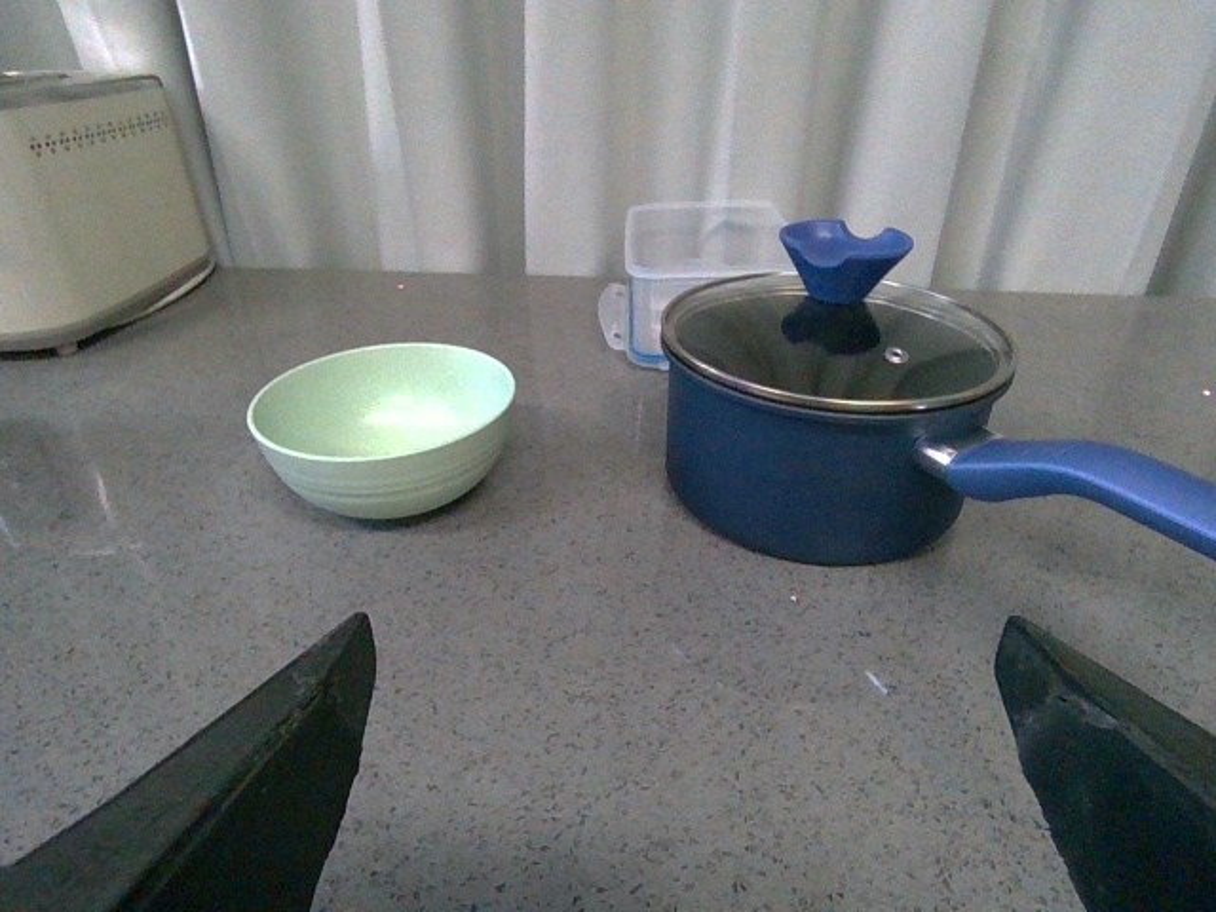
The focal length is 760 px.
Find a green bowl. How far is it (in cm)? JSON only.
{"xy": [382, 430], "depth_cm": 44.7}
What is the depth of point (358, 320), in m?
0.656
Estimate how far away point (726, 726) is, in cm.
28.1
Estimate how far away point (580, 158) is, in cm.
70.2
